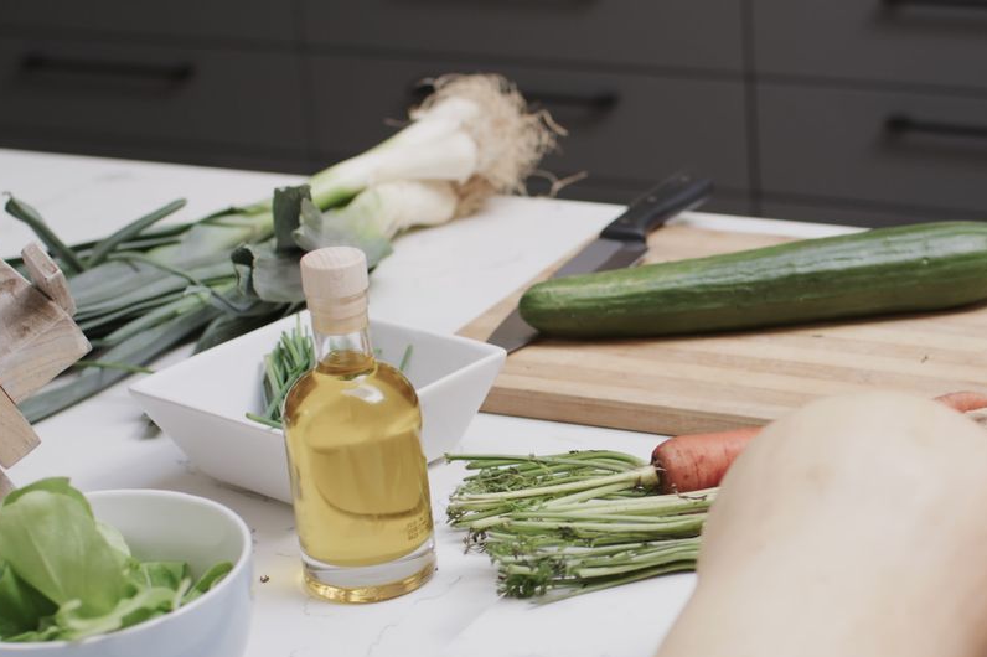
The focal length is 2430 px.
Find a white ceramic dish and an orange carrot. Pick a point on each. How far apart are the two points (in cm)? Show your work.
White ceramic dish: pixel (261, 448), depth ≈ 118.2 cm
Orange carrot: pixel (728, 446), depth ≈ 117.8 cm
Offset across the image ≈ 22.7 cm
Depth offset = 118.2 - 117.8 = 0.4 cm
Total distance = √(offset across the image² + depth offset²) = √(22.7² + 0.4²) = 22.7 cm
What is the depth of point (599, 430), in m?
1.31
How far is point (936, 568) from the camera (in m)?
0.94
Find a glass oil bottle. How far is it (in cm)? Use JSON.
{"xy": [354, 449], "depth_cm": 108.8}
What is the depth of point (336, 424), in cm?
108.8
